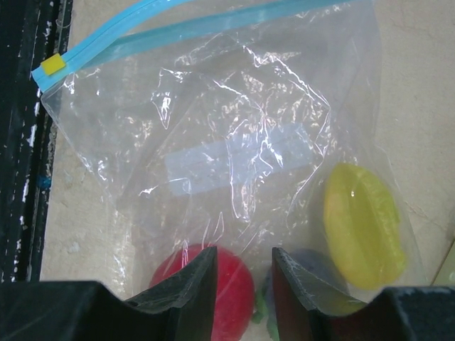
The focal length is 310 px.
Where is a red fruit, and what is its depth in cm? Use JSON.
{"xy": [234, 303], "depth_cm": 19.5}
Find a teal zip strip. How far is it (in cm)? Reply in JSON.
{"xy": [104, 47], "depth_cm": 20.1}
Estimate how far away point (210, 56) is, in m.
0.273
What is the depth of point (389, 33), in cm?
28.9
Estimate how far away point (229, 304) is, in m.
0.193
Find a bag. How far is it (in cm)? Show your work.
Location: (213, 108)
Edges: (108, 194), (376, 115)
Size in the image = √((376 - 108)² + (194 - 115)²) = 279 px
True size ≈ 24.5 cm
Distance = focal length × true size / size in the image = 310 × 24.5 / 279 = 27.2 cm
